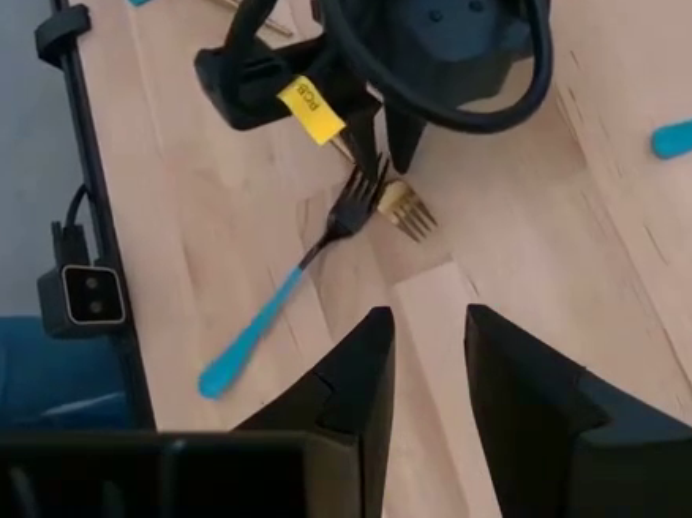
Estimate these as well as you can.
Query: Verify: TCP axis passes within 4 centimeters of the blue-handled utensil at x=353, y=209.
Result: No
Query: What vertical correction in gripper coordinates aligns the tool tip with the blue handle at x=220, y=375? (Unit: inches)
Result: It's 6.1 inches down.
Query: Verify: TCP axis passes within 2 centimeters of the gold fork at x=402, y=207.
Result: No
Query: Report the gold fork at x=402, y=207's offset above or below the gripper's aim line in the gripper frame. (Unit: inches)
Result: It's 1.7 inches down.
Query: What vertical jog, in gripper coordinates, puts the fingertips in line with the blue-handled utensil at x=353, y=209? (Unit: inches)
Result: Go 1.8 inches down.
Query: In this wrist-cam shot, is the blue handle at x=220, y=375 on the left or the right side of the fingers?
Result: From what I can see, left.
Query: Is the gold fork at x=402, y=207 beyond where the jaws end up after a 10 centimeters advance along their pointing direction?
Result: Yes
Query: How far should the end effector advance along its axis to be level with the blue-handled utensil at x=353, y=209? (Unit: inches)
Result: 8.8 inches forward.
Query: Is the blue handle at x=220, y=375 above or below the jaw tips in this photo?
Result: In the photo, the blue handle at x=220, y=375 is below the jaw tips.
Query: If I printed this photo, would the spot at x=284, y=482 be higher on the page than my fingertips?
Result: No.
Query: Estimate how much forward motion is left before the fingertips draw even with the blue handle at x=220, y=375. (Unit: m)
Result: Close to 0.196 meters.
